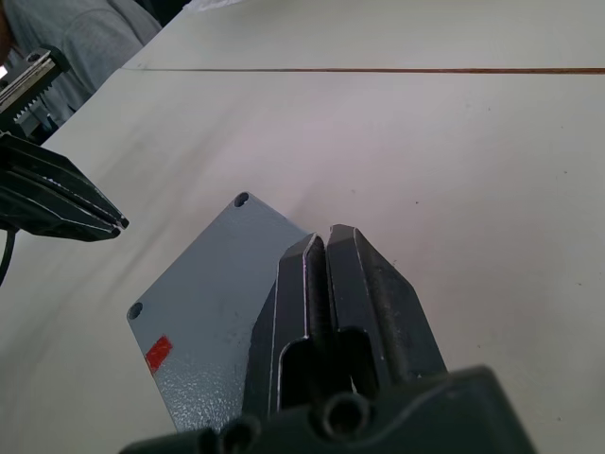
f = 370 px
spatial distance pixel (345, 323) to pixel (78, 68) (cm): 95.7
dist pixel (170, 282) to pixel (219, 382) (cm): 4.7
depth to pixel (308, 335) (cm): 6.2
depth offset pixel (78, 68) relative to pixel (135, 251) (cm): 53.9
